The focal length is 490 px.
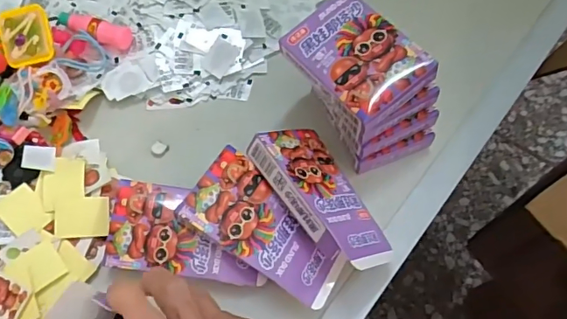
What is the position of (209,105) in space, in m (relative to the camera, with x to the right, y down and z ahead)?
(-0.066, -0.048, 0.428)

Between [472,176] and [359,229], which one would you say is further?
[472,176]

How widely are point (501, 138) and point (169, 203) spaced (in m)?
0.97

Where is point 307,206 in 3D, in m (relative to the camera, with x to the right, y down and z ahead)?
(0.016, 0.032, 0.326)

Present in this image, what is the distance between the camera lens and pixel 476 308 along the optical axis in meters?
0.99

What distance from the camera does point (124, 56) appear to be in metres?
0.43

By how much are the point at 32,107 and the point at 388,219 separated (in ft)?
0.99

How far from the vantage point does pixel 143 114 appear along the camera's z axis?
0.42m

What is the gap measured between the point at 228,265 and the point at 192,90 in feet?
0.54

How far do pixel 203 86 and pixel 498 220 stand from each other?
465 millimetres

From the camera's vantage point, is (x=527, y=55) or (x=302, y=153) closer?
(x=302, y=153)

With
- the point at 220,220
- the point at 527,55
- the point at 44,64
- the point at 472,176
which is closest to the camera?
the point at 220,220

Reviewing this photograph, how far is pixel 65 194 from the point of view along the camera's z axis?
0.37 m

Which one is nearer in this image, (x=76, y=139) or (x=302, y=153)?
(x=302, y=153)

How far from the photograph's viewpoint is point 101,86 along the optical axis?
417 millimetres

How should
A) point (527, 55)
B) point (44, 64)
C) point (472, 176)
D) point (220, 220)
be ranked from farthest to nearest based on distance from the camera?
point (472, 176) > point (527, 55) > point (44, 64) > point (220, 220)

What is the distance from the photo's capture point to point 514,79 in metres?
0.44

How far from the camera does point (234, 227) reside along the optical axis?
0.34 metres

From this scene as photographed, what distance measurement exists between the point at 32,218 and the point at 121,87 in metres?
0.13

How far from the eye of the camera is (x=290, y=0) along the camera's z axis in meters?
0.48

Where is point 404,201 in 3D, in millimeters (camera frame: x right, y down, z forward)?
(96, 34, 392)

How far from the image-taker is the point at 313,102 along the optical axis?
1.409ft

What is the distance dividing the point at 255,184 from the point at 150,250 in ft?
0.30
